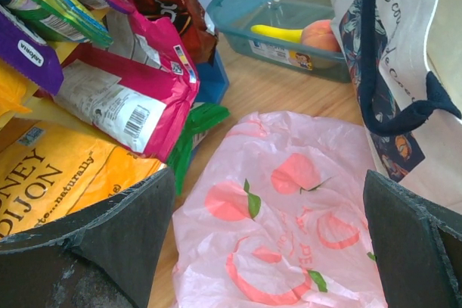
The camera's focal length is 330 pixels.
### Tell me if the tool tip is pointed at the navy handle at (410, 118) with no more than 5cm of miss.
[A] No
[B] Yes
[A] No

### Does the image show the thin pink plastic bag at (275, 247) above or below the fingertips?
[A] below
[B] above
[A] below

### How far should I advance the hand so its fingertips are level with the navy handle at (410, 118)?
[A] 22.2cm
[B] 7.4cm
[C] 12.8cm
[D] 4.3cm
[B] 7.4cm

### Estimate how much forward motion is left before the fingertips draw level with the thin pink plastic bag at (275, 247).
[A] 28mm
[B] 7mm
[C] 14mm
[A] 28mm

